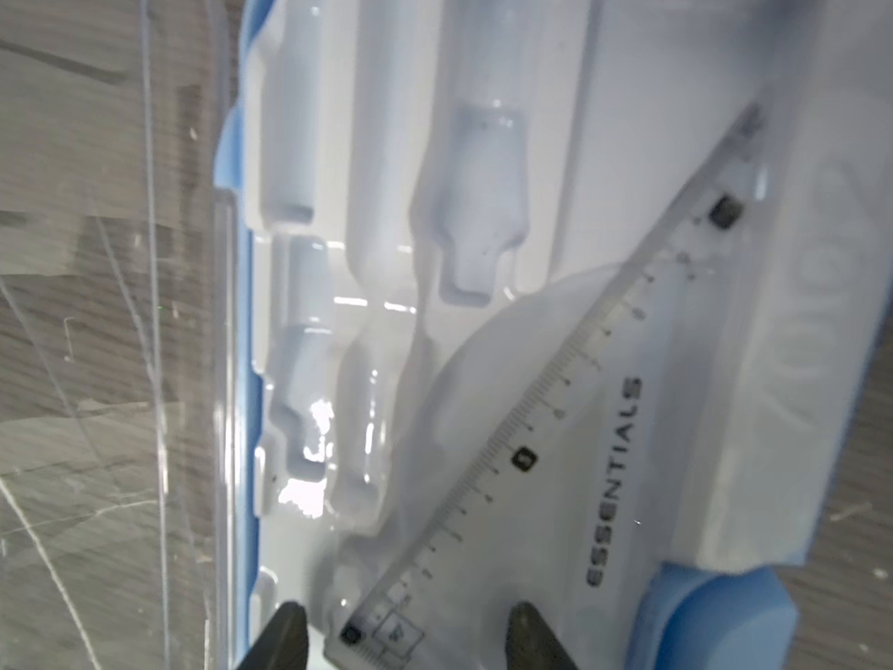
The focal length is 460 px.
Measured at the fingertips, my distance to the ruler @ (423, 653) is 6mm.
